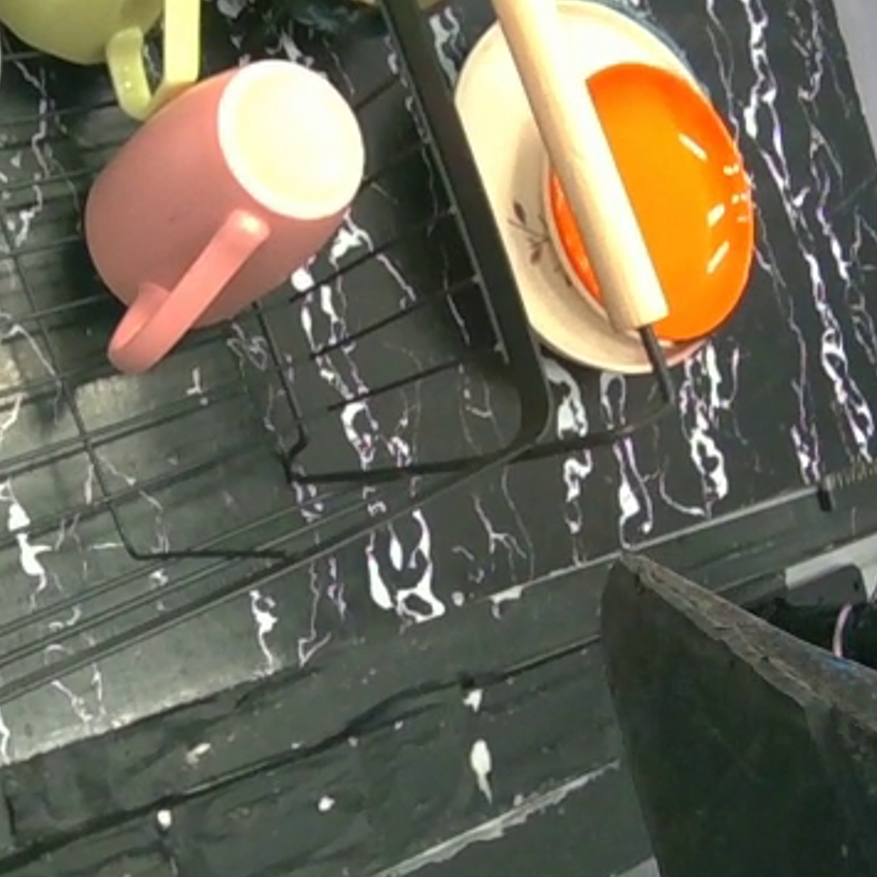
the pink mug max extent:
118mm
the pink mug measured width:
73mm
the cream plate at (606, 38) z-depth:
596mm
the pink mug camera distance:
360mm
